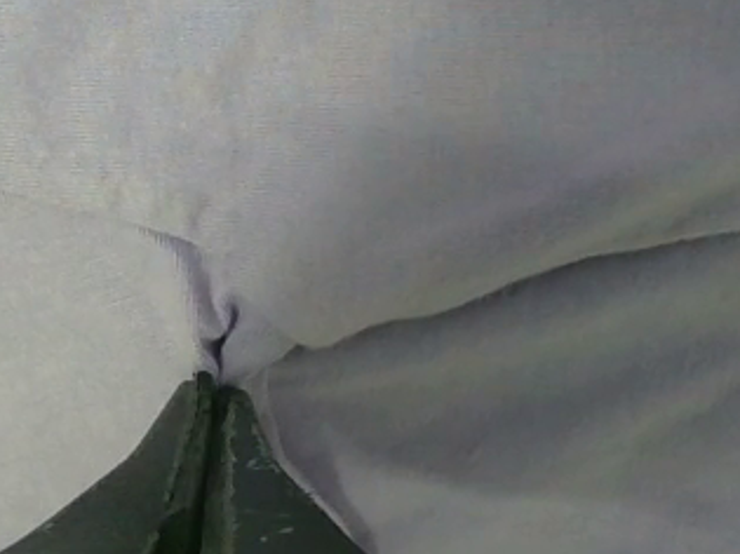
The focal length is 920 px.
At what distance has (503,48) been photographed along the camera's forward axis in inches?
5.21

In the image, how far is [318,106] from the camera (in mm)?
138

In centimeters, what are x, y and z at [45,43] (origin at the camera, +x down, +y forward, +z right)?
(-3.6, 13.6, -4.9)

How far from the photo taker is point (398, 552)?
17.4cm

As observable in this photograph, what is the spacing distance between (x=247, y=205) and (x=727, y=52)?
71mm

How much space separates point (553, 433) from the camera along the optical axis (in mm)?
160

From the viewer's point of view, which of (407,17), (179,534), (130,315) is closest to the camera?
(179,534)

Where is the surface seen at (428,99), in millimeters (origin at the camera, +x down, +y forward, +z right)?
(-26, 136, 8)

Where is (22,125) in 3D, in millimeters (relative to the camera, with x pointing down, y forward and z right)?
(-24, 141, -55)

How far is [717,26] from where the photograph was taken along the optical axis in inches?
5.09

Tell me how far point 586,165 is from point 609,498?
62 mm

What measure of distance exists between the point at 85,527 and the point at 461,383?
0.274 ft

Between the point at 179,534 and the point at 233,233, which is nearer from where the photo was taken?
the point at 179,534

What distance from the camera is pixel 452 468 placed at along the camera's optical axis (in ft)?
0.539

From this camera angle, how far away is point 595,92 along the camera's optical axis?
134 mm

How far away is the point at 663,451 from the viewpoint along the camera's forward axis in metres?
0.160

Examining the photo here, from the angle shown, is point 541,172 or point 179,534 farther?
point 541,172

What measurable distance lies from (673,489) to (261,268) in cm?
8.0

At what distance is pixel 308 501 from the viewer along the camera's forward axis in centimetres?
9.6

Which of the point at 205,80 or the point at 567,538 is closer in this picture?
the point at 205,80

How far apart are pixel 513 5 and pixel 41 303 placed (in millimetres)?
91

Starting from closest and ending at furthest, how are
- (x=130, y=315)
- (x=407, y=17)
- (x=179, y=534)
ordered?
(x=179, y=534) < (x=407, y=17) < (x=130, y=315)
